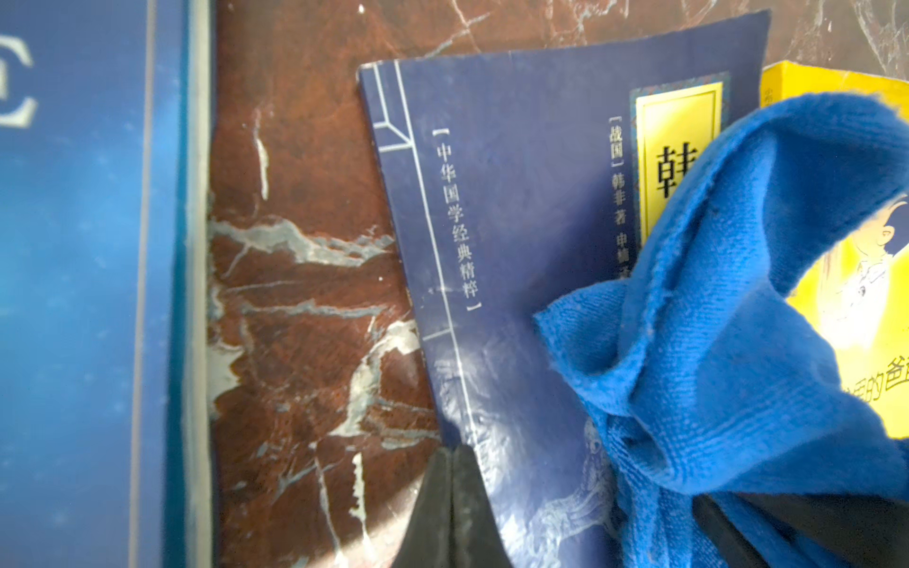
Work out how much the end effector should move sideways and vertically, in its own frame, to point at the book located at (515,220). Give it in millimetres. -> Go 20 millimetres right and 58 millimetres up.
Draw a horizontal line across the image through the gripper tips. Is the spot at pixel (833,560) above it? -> No.
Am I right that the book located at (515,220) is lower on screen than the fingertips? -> No.
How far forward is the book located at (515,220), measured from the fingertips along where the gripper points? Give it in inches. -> Roughly 1.5 inches ahead of the tips.
